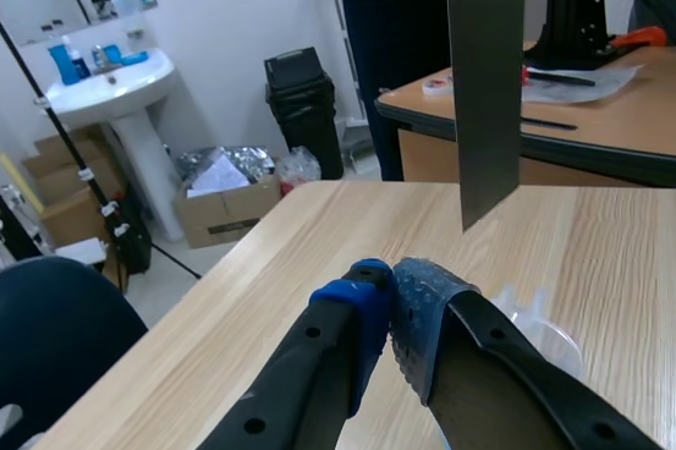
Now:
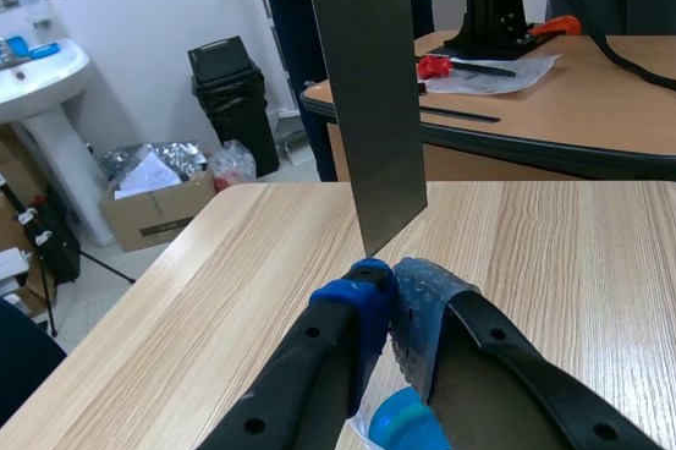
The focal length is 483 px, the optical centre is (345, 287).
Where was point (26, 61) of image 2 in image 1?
[118, 67]
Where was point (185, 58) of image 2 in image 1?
[261, 67]
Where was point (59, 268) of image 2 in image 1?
[132, 259]
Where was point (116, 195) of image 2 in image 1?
[189, 193]
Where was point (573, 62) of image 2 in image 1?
[657, 73]
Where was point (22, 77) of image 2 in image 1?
[114, 82]
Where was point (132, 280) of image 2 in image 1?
[198, 276]
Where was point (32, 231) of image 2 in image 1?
[112, 223]
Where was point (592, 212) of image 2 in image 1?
[672, 217]
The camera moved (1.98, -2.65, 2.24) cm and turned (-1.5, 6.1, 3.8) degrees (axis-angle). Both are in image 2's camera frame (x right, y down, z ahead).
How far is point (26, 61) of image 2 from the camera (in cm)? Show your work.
Same point in image 1: (118, 67)
Lens distortion: small
Corrected for the turn = (118, 67) rotated by (1.5, -6.1, -3.8) degrees = (32, 56)
Disparity in x = 32 - 26 = 6 px, too small to triangulate
Depth by eye: about 203.9 cm
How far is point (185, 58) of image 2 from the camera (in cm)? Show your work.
Same point in image 1: (261, 67)
Lens distortion: small
Corrected for the turn = (261, 67) rotated by (1.5, -6.1, -3.8) degrees = (190, 53)
Disparity in x = 190 - 185 = 5 px, too small to triangulate
Depth by eye: about 225.0 cm
